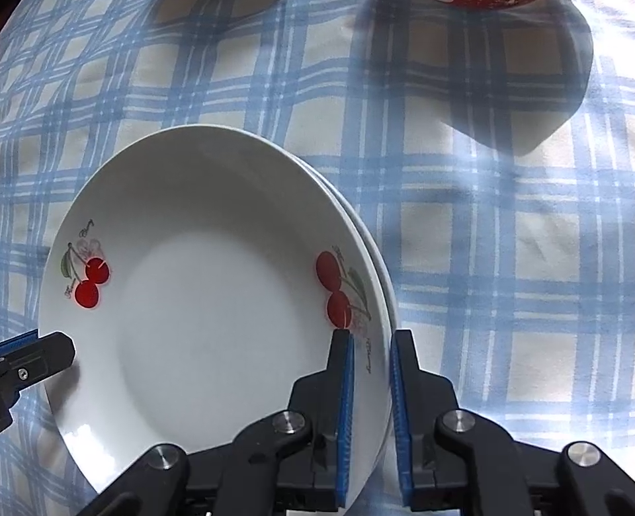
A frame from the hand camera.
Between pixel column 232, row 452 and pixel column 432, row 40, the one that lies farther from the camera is pixel column 432, row 40.
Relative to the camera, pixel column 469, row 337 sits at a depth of 15 centimetres.
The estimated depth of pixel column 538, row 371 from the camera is 14 centimetres.
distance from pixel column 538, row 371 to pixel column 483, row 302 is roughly 4 centimetres
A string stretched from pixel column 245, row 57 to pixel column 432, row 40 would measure 10 centimetres.
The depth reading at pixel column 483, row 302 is 15 centimetres.
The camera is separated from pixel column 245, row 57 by 21 centimetres.
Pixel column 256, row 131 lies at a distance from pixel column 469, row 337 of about 14 centimetres.
